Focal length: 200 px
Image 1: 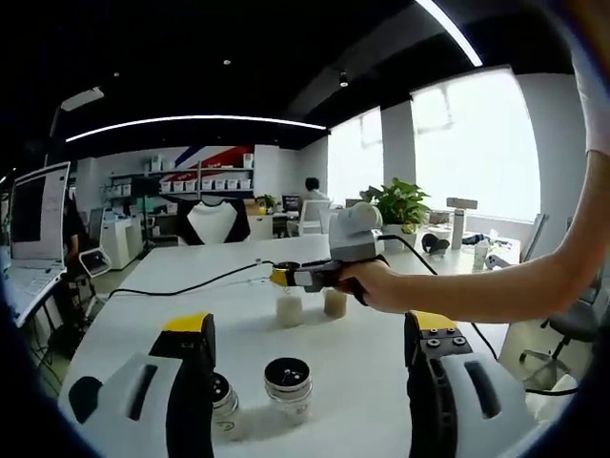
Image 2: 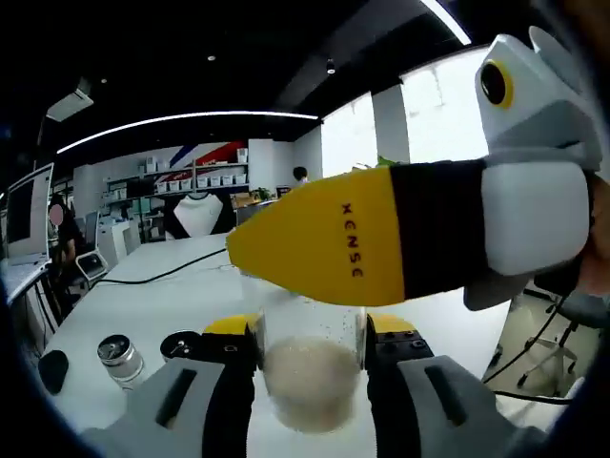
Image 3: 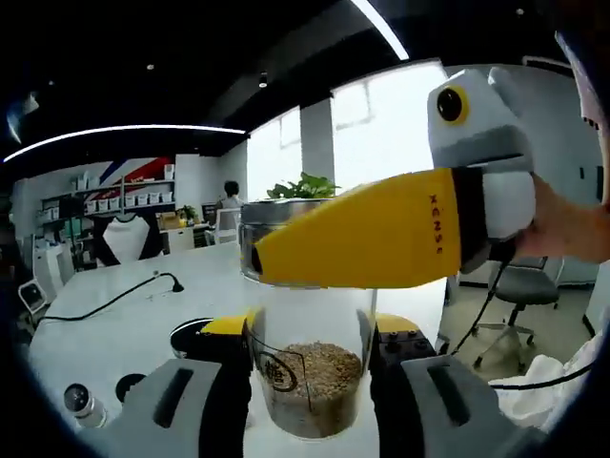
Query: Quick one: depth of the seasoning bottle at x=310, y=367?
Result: Roughly 0.07m.
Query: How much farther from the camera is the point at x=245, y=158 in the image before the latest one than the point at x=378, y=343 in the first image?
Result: 4.37m.
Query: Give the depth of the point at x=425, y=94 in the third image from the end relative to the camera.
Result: Roughly 2.03m.
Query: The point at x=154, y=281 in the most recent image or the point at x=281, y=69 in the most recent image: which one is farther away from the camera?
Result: The point at x=281, y=69 in the most recent image.
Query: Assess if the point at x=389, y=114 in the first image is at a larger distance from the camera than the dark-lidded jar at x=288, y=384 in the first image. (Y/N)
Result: Y.
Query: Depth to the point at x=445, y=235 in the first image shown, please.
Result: Roughly 0.94m.
